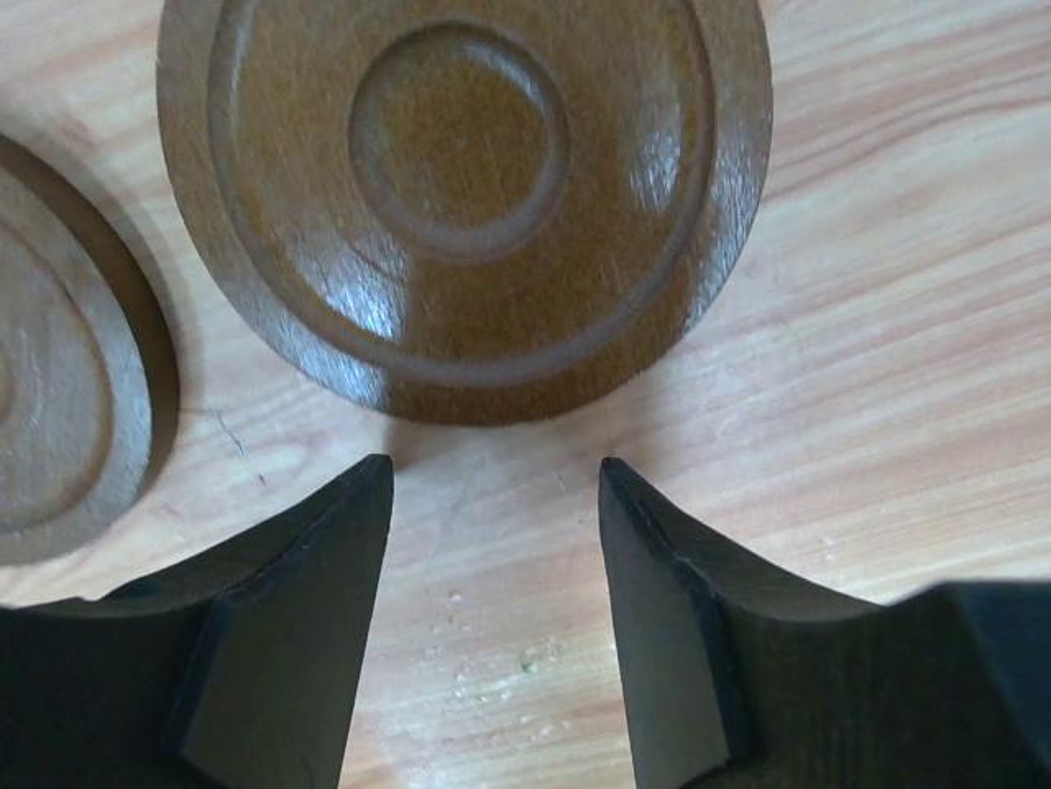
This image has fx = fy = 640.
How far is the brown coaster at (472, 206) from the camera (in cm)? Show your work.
Physical size ≈ 11.0 cm
Edges: (183, 212), (754, 212)
Size in pixels = 754 - 183 = 571 px
Depth = focal length · physical size / size in pixels = 640 · 11.0 / 571 = 12.3 cm
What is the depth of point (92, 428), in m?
0.144
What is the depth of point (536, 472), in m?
0.152
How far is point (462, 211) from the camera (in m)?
0.122
